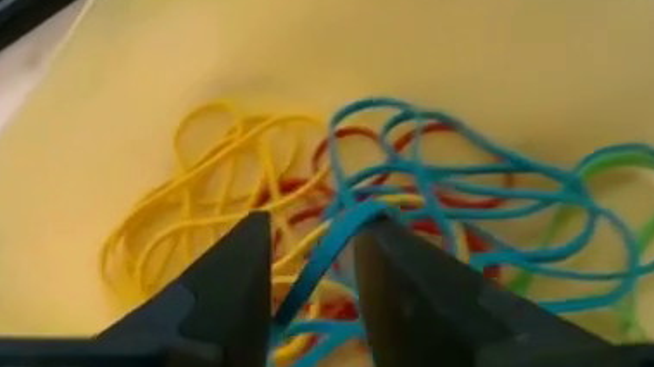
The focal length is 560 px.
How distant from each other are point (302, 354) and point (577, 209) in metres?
0.09

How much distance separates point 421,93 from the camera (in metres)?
0.20

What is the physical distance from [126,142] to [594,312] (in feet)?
0.55

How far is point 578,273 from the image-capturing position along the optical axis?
162 millimetres

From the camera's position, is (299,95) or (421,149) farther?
(299,95)

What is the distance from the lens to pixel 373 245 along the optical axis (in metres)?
0.10

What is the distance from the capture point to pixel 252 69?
214 millimetres

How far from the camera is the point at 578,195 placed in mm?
167

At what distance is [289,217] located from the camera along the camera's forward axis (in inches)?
7.28

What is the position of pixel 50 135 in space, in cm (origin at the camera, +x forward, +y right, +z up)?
(17.9, -9.3, 1.6)

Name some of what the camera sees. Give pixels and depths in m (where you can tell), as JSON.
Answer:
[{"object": "blue band", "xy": [468, 195]}, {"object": "yellow bin", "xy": [226, 47], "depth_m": 0.207}]

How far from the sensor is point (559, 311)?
6.24 inches

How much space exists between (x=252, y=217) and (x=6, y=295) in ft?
0.36

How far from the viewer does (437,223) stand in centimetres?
17.0

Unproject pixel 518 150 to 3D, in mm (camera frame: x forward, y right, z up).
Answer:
(184, 60, 11)

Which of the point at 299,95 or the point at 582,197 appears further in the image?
the point at 299,95

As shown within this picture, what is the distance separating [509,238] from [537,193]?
0.01 meters
